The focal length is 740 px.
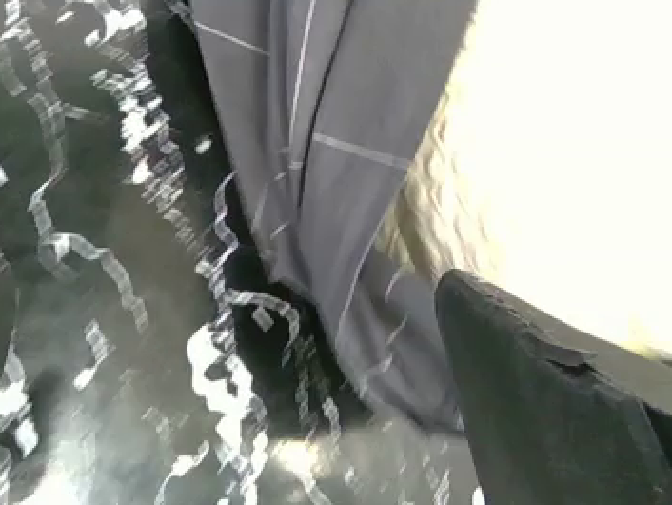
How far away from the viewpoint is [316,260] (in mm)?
319

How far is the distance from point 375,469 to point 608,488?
293 mm

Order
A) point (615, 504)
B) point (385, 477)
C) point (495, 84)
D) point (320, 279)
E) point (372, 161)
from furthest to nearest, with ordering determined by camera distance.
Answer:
point (385, 477)
point (320, 279)
point (372, 161)
point (495, 84)
point (615, 504)

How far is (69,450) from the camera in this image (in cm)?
29.8

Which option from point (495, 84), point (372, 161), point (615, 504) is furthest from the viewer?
point (372, 161)

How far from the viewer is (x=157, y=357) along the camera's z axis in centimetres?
32.7

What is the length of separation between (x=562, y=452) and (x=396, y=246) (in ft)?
0.683

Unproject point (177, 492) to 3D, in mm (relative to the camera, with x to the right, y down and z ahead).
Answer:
(-68, 103, 320)

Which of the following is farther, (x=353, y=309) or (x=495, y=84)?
(x=353, y=309)

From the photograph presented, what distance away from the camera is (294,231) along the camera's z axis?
0.334 m

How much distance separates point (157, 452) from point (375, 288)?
117 millimetres

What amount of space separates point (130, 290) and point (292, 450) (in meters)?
0.107

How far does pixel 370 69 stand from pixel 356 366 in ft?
0.391

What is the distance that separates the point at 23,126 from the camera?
314 millimetres

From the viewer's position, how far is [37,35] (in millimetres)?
326

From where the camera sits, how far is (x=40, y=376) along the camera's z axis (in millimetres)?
297

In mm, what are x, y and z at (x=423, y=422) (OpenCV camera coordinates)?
(34, 68, 315)

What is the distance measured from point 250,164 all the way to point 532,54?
139mm

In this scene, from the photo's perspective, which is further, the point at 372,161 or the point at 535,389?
the point at 372,161

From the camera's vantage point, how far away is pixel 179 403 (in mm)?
328

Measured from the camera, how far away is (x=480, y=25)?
0.270 meters

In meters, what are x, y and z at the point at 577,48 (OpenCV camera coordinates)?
(0.082, -0.070, 0.261)

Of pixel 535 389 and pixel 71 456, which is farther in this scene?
pixel 71 456
